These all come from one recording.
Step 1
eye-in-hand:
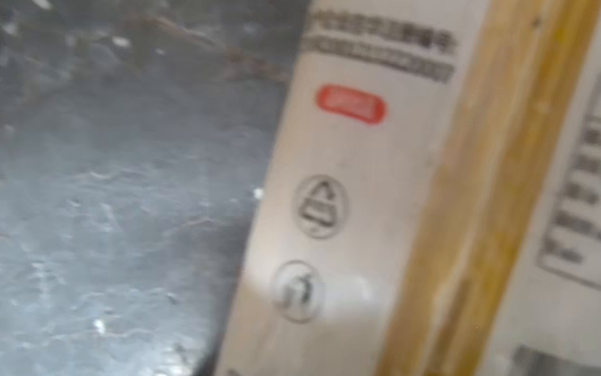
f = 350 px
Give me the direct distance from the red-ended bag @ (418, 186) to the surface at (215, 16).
Straight line: 0.067 metres.

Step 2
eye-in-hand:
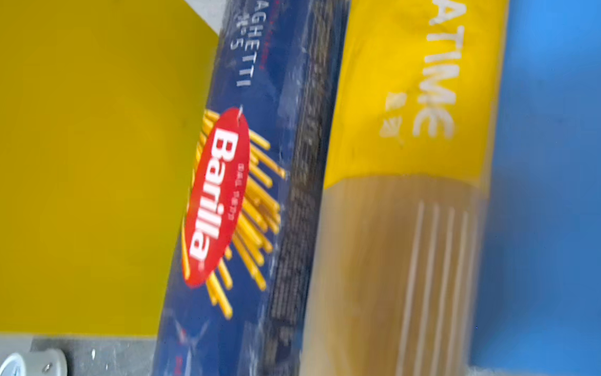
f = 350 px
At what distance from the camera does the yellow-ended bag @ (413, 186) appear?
Maybe 0.133 metres.

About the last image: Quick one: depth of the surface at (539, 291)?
It's about 0.124 metres away.

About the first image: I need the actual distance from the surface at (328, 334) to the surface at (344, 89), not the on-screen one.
0.041 metres

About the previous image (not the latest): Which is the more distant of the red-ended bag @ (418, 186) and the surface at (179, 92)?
The surface at (179, 92).

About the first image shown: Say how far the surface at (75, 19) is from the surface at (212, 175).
The distance is about 0.048 metres.

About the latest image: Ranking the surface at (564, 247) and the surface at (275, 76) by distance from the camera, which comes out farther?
I'd go with the surface at (275, 76).

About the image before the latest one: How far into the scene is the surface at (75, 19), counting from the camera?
I'd say 0.101 metres.

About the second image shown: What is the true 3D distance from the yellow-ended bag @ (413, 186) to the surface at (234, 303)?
Approximately 0.087 metres.

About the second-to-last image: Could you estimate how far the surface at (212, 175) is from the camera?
The depth is 0.095 metres.

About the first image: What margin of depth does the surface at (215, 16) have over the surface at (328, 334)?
That's about 0.033 metres.

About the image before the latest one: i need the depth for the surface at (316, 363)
It's 0.063 metres away.

